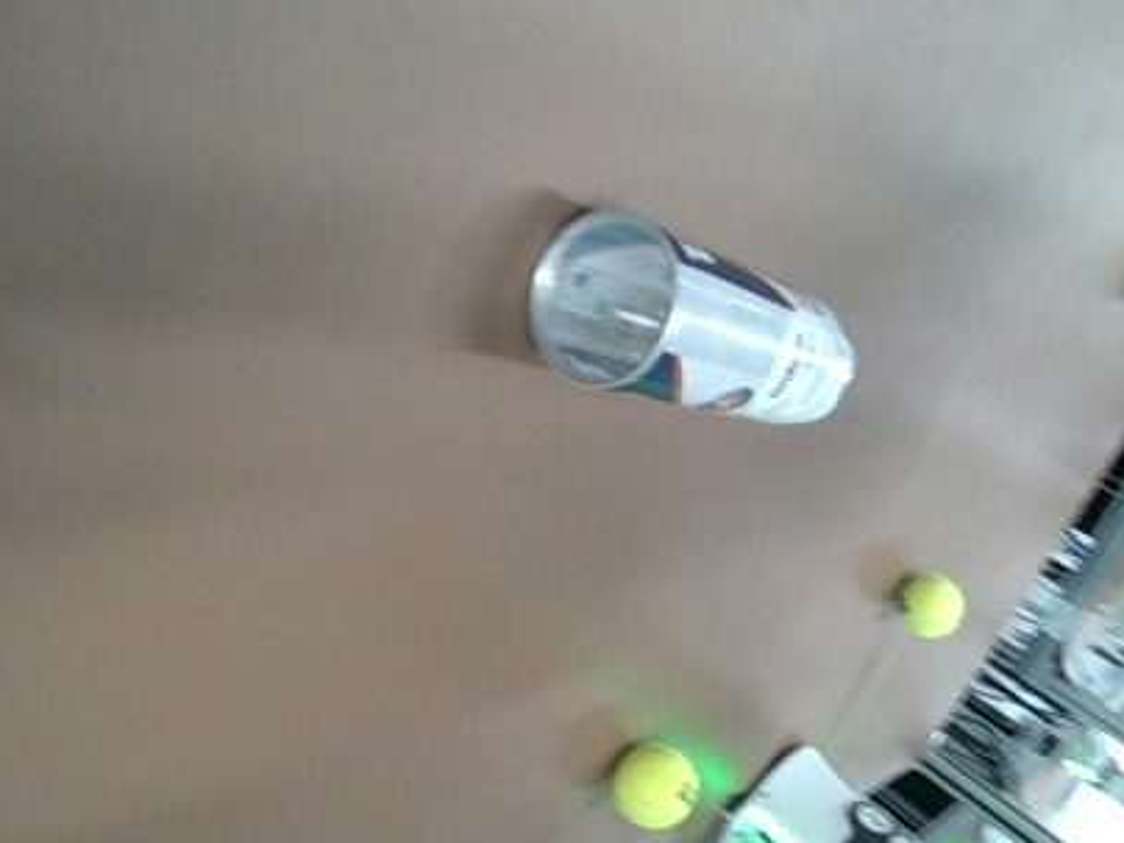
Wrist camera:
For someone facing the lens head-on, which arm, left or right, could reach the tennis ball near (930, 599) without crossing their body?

Left.

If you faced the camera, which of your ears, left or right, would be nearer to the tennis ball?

Left.

